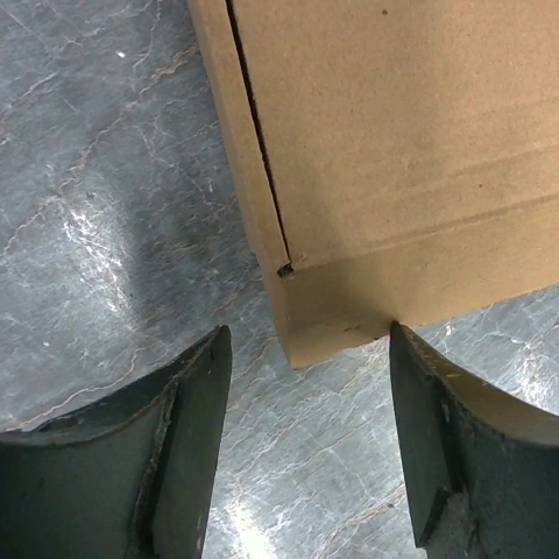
What is the Euclidean distance from the gripper fingertips to the plain brown cardboard paper box at pixel 441,157? [centimetres] Number only.

7.0

